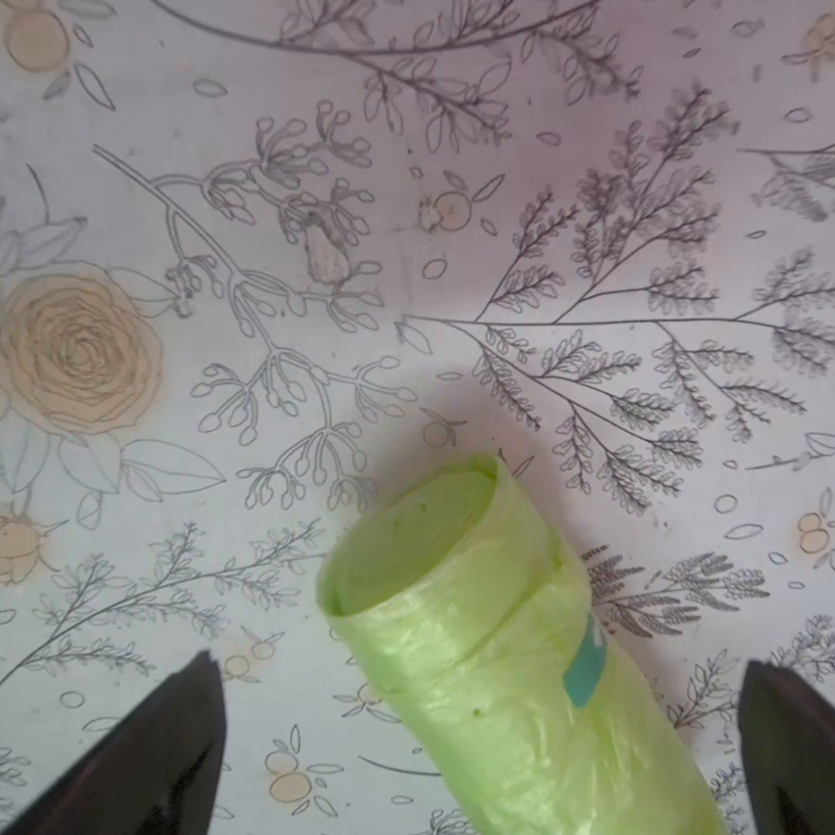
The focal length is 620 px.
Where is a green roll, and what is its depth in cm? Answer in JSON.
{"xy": [453, 591], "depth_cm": 14.1}
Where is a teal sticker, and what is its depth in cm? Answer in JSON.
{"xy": [581, 679], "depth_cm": 16.2}
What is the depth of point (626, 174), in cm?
15.3
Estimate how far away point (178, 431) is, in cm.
16.0
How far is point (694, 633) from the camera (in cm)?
19.7
